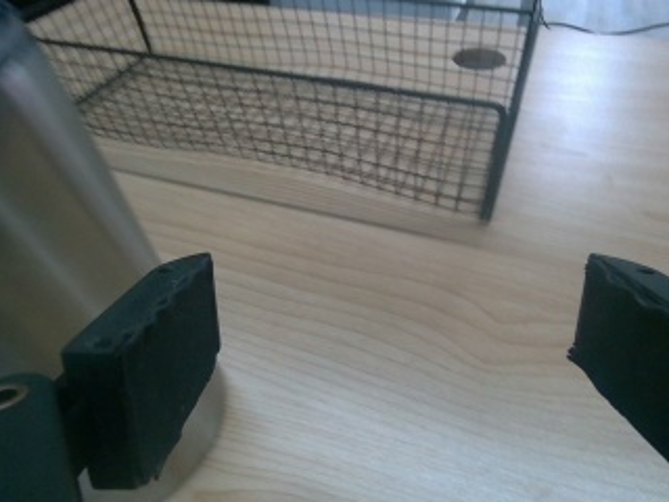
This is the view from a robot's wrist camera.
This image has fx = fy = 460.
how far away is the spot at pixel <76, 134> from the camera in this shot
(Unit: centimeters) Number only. 11.9
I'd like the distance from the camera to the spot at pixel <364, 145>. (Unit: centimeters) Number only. 33.8
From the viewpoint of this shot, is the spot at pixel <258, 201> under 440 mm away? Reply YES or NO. YES
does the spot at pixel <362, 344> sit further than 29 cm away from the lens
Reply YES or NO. NO
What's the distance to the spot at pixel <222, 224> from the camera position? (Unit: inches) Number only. 11.5
